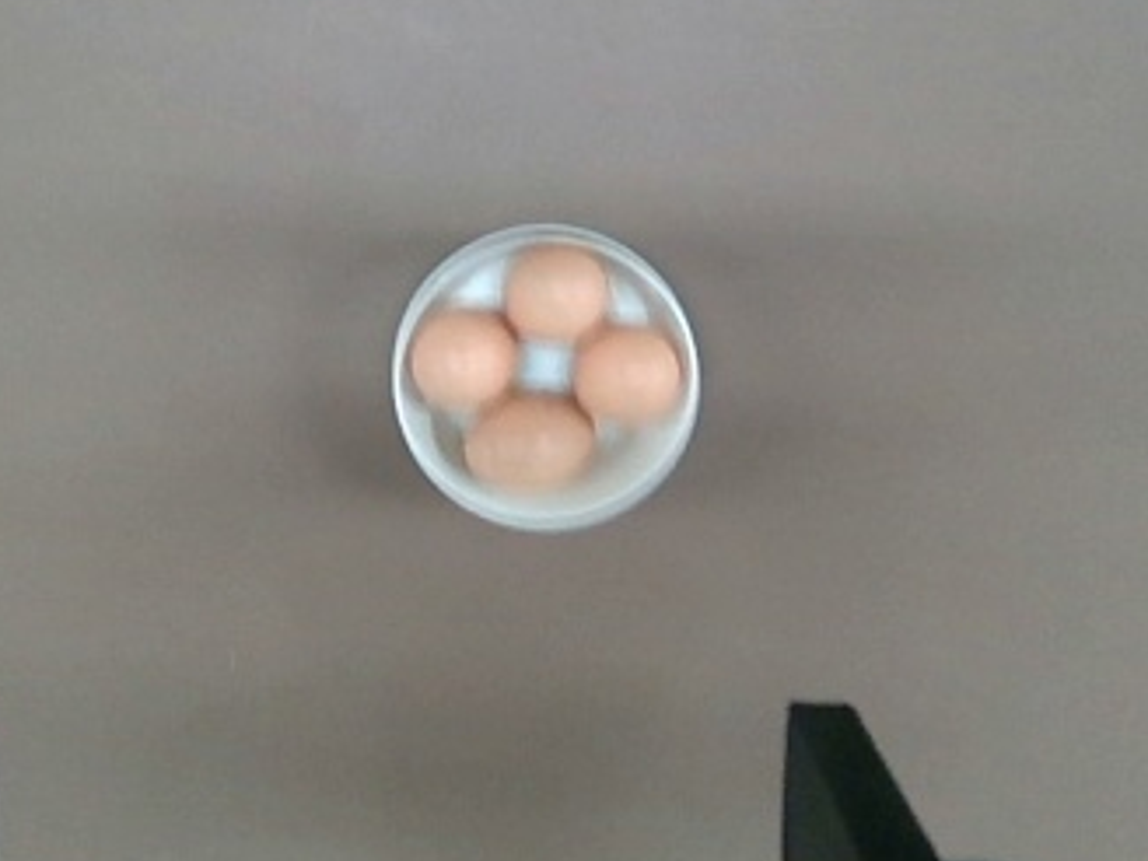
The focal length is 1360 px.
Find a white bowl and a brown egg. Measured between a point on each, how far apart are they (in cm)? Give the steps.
White bowl: pixel (638, 456), depth ≈ 54.5 cm
Brown egg: pixel (530, 442), depth ≈ 53.8 cm
Gap in the image plane ≈ 4.4 cm
Depth gap = 54.5 - 53.8 = 0.7 cm
Distance = sqrt(gap in the image plane^2 + depth gap^2) = sqrt(4.4^2 + 0.7^2) = 4.5 cm
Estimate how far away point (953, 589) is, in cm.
59.2
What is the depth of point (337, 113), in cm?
56.2
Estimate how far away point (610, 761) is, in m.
0.606
